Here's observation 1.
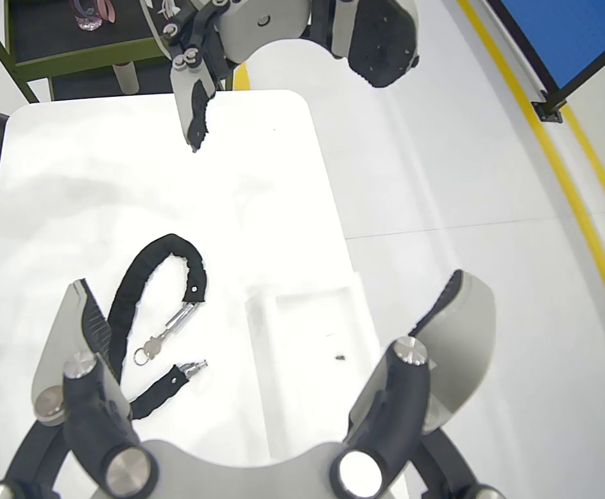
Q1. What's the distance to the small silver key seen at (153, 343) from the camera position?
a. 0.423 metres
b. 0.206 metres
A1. a

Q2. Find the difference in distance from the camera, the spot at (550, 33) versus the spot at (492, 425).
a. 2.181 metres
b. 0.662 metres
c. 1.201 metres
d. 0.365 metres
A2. b

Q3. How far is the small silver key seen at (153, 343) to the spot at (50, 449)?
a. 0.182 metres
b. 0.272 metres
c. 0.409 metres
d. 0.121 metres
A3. c

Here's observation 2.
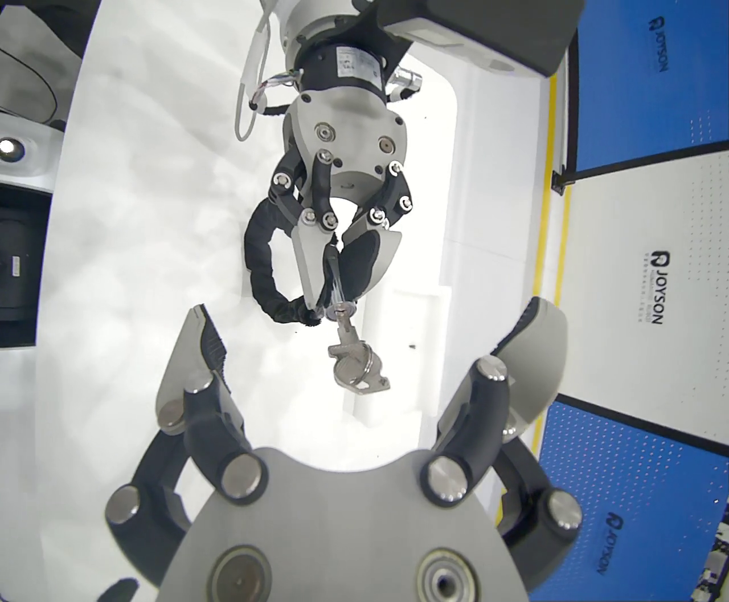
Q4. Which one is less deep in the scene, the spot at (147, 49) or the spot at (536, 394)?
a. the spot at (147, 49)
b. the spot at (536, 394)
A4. b

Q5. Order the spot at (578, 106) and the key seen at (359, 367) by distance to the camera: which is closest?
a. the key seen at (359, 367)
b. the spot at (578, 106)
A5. a

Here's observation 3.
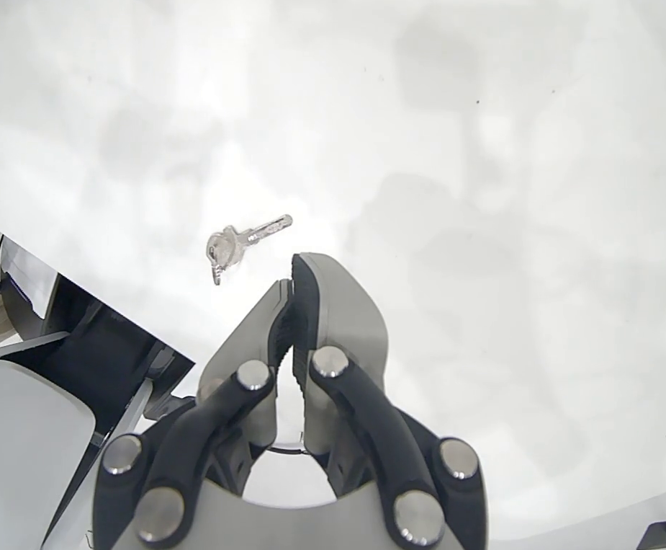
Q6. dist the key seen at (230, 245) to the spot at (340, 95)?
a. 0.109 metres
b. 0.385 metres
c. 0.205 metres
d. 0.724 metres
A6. a

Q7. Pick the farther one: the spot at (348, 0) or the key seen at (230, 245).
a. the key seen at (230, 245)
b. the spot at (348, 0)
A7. a

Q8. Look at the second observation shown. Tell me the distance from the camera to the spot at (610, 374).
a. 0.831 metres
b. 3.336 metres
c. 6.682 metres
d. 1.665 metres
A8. d

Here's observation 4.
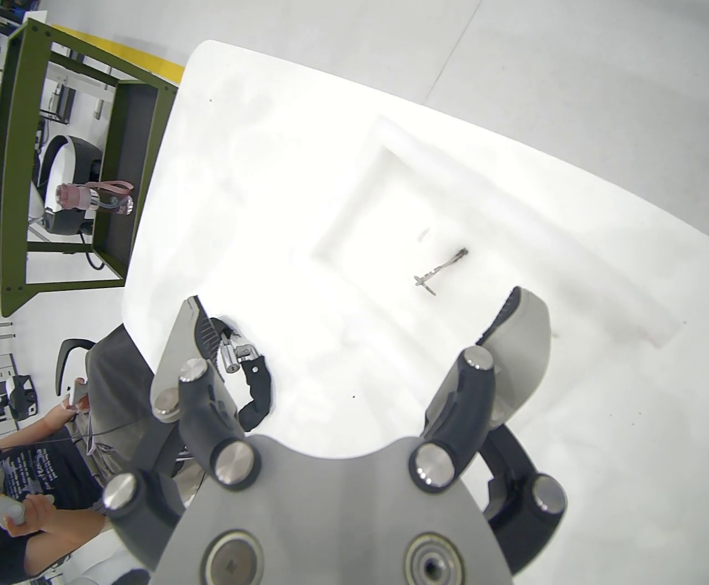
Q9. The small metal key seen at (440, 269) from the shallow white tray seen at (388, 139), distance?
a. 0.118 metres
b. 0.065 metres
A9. a

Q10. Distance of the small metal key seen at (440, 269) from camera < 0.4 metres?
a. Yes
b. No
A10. a

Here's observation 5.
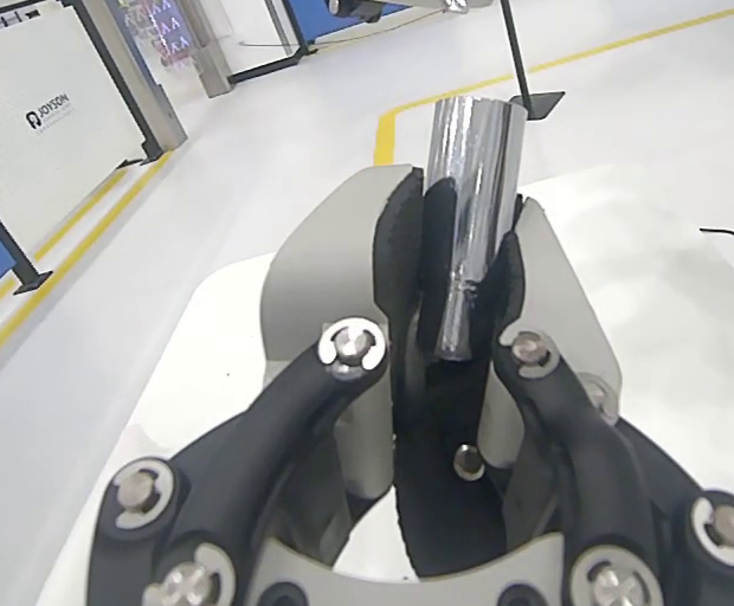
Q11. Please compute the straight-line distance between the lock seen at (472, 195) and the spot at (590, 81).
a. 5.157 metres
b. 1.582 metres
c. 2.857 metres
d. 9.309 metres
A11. c

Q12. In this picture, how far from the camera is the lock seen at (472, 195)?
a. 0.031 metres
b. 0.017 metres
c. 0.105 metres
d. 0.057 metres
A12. c

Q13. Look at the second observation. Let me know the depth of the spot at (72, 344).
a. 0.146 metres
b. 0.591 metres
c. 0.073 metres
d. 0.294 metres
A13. d

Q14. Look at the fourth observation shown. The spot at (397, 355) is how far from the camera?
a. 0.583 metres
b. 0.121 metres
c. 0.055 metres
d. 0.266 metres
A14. d

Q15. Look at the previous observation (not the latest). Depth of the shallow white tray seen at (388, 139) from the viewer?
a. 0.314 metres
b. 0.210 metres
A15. b

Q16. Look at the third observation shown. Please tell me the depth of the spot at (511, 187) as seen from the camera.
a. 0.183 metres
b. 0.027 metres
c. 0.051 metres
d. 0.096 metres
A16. a

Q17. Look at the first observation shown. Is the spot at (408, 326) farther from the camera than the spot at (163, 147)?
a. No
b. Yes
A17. b

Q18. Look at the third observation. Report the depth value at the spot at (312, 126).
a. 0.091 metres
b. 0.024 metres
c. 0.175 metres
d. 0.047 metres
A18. c

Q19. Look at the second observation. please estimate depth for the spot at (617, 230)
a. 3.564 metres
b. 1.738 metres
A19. b

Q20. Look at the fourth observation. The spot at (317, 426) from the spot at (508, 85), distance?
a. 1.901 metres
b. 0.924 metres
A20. b

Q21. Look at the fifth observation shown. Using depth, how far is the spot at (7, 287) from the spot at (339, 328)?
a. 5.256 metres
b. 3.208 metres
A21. b

